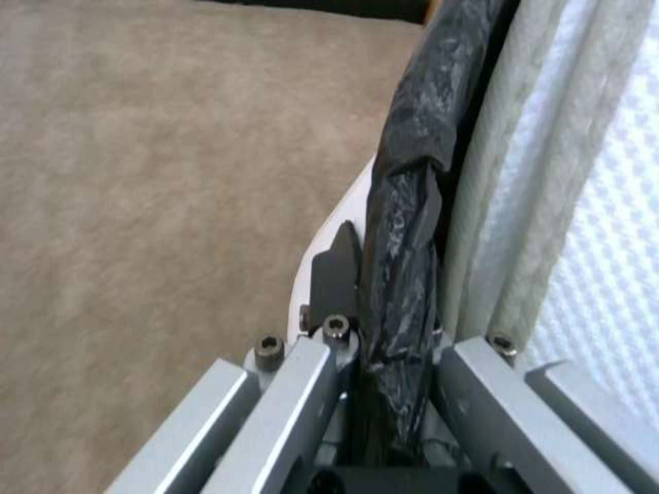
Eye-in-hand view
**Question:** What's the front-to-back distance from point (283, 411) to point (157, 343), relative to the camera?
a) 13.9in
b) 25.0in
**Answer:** a

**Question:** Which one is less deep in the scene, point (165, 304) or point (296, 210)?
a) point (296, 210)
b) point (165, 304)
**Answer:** b

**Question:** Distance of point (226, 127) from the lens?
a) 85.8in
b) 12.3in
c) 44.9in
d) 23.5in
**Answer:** d

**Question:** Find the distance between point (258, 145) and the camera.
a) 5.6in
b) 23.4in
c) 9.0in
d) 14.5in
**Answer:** b

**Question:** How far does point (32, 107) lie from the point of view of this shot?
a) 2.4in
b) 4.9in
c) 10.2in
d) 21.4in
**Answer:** d

